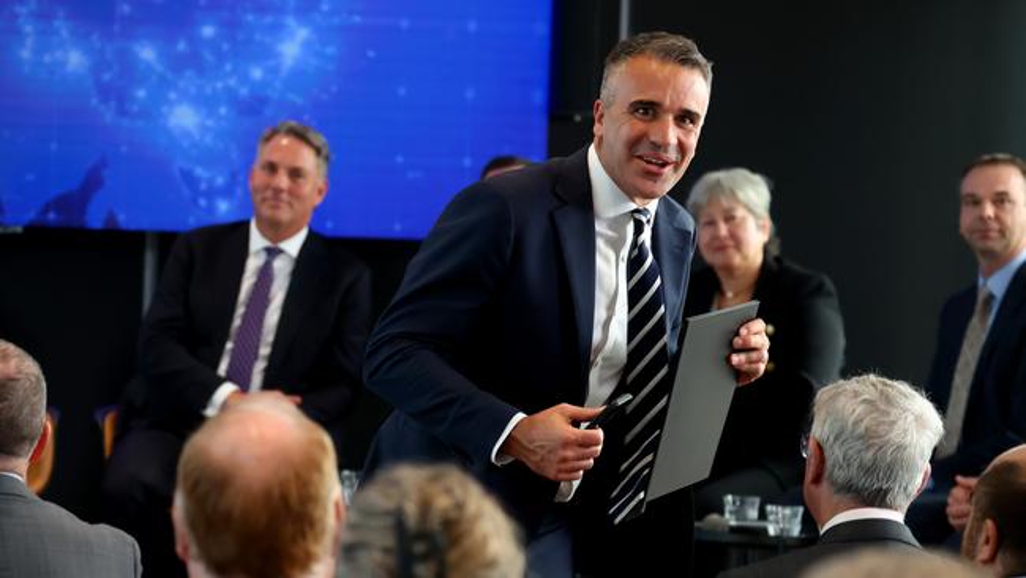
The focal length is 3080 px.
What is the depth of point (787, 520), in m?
8.391
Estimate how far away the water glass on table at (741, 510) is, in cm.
883.5
